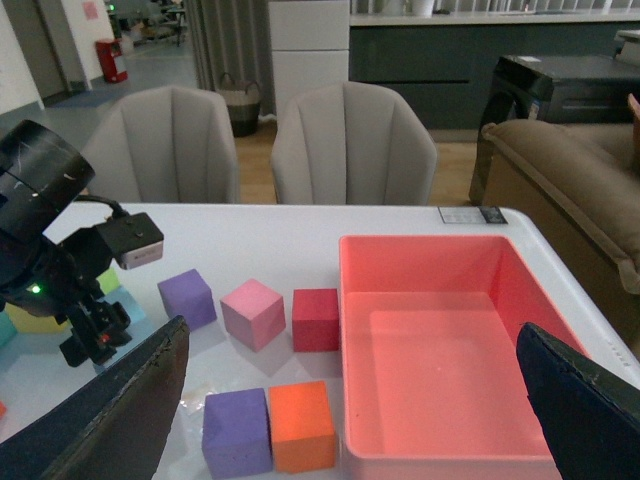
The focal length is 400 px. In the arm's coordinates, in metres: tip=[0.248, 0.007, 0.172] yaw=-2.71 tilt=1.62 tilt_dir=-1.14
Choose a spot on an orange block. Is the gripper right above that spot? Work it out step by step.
Orange block: pixel (303, 432)
Where the gripper would land: below the picture
Offset right in the picture ~ -0.029 m
Offset up in the picture ~ 0.171 m
Picture right, in the arm's axes = (cos(yaw), sin(yaw)) = (cos(-2.71), sin(-2.71)) = (-0.908, -0.418)
Picture up, in the arm's axes = (-sin(yaw), cos(yaw)) = (0.418, -0.908)
Move = offset right * picture right + offset up * picture up = -0.029 * (-0.908, -0.418) + 0.171 * (0.418, -0.908) = (0.098, -0.143) m
New position = tip + move = (0.248, 0.007) + (0.098, -0.143) = (0.346, -0.136) m
Distance to move = sqrt(0.098**2 + (-0.143)**2) = 0.173 m
Lined up (within 0.02 m)? 0.173 >= 0.02, so no
